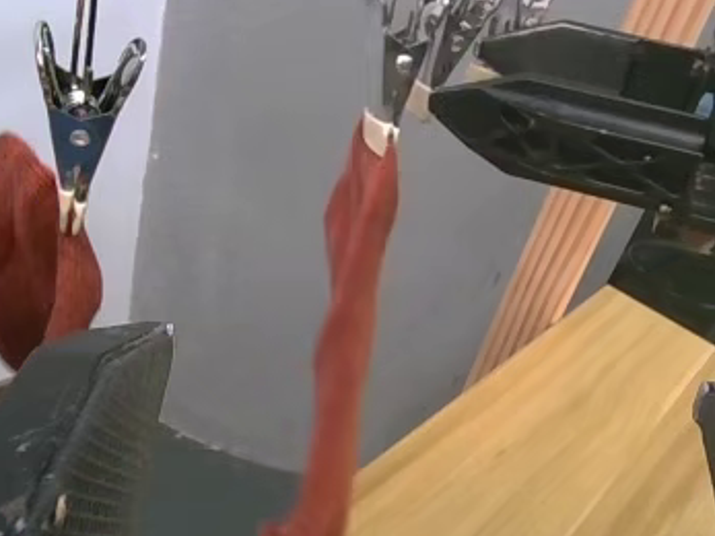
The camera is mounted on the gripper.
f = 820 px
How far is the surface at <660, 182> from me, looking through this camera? 20.5 cm
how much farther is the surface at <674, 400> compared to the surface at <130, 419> 48.3 cm
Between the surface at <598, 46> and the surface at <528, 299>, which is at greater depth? the surface at <528, 299>
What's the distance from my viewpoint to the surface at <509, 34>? 23.8 cm
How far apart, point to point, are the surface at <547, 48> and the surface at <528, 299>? 40.9 cm
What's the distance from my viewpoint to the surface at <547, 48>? 23.4 cm
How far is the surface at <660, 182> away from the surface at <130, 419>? 16.1 cm
